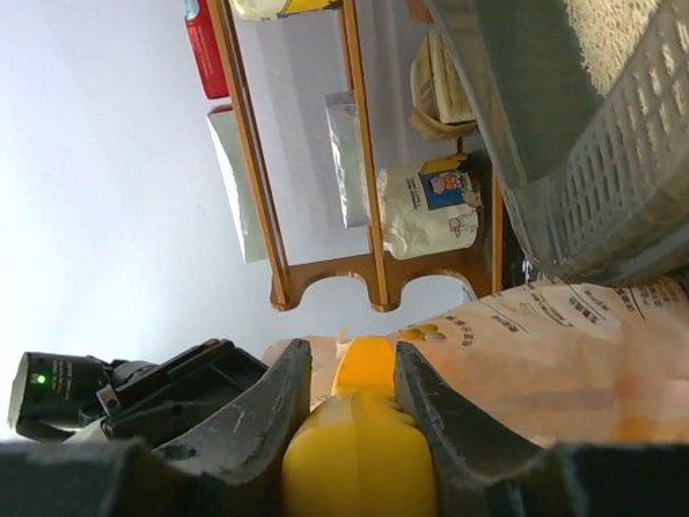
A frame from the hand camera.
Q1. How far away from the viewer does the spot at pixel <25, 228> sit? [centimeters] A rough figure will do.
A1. Estimated at 85 cm.

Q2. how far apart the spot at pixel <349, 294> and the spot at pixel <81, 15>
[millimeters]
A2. I get 559 mm.

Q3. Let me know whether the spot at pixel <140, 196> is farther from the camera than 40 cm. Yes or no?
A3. yes

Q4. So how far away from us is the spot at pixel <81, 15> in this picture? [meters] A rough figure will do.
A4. Close to 0.70 m.

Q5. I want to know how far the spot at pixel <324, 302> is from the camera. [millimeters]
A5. About 932 mm from the camera.

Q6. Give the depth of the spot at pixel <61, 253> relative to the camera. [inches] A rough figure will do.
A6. Roughly 34 in.

